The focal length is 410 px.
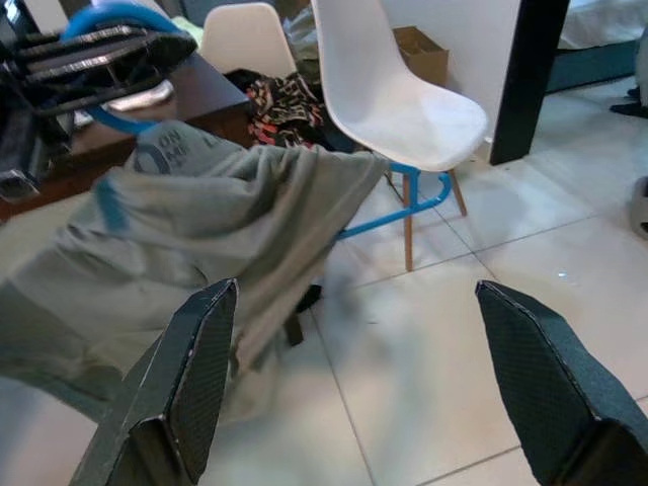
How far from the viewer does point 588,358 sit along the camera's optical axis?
77mm

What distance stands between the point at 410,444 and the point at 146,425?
0.907 meters

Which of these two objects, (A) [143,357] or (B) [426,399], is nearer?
(A) [143,357]

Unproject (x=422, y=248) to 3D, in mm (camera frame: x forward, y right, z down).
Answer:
(1225, 299, 36)

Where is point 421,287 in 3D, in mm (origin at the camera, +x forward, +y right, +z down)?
(1120, 270, 139)

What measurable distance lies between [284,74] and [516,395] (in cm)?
110.6

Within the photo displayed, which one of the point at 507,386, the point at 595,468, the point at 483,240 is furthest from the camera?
the point at 483,240

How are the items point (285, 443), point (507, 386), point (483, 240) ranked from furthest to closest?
point (483, 240)
point (285, 443)
point (507, 386)

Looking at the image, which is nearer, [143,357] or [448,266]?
[143,357]

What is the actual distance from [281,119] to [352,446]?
779mm

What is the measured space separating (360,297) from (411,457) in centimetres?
41.0

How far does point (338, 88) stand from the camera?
43.05 inches

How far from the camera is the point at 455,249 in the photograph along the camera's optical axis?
120.7cm

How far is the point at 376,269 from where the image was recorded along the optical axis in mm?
1181

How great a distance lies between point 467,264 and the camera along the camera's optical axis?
1.159 meters

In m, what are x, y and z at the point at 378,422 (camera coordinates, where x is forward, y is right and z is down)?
(0.885, 0.119, 0.407)

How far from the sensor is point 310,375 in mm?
972

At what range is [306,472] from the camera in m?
0.842

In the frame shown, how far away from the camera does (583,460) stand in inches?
2.70

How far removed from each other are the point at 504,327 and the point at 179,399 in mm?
74

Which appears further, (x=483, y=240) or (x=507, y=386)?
(x=483, y=240)

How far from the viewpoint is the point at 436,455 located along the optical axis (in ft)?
2.728

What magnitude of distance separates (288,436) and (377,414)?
20.3 cm
